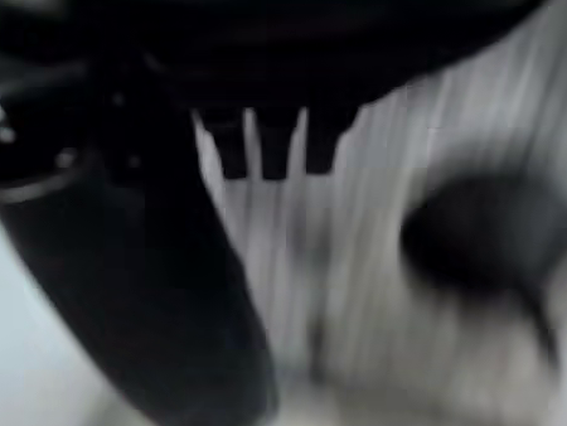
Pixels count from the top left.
[INFO] depth to the surface at <137, 276> (centimeters): 6.9
[INFO] the surface at <106, 214> camera depth (centimeters): 5.9
[INFO] camera range to the surface at <85, 327> (centimeters): 7.3
[INFO] depth of the surface at <203, 320> (centimeters): 8.0
[INFO] spatial distance the surface at <80, 261> to the surface at <203, 320> (centimeters): 2.9
[INFO] the surface at <80, 261> depth value (centimeters): 6.2
